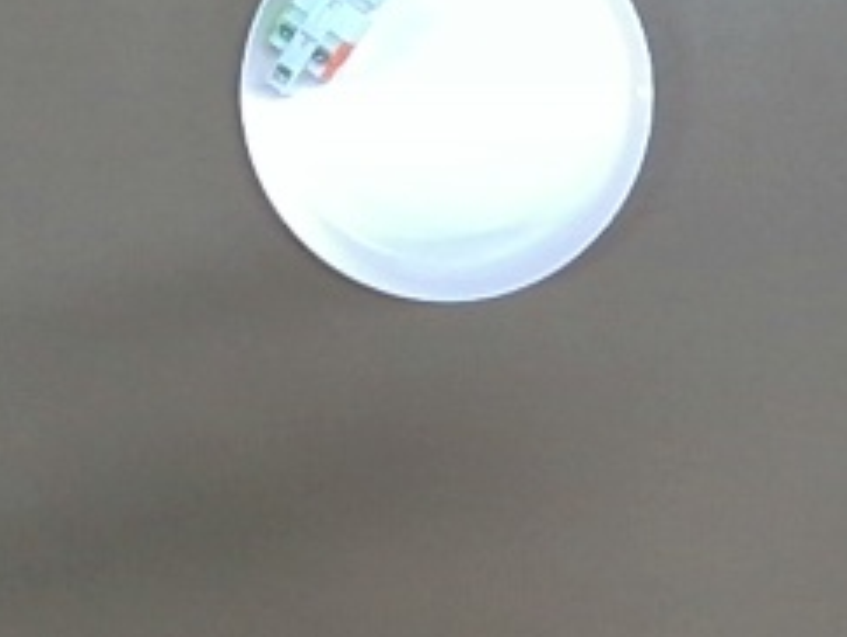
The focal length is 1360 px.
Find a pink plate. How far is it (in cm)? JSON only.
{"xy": [505, 183], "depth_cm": 62.8}
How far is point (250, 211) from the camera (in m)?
0.63
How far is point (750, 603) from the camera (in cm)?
66.5
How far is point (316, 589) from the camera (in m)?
0.66
